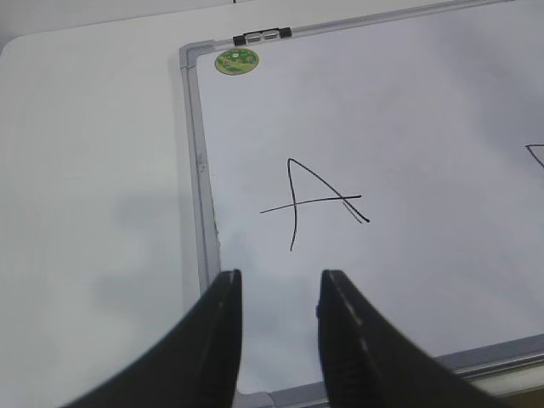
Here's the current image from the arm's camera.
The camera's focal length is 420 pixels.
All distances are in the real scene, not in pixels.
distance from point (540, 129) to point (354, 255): 242 millimeters.
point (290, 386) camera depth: 291 millimeters.
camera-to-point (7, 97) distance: 529 millimeters.
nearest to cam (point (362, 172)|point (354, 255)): Point (354, 255).
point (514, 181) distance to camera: 387 millimeters.
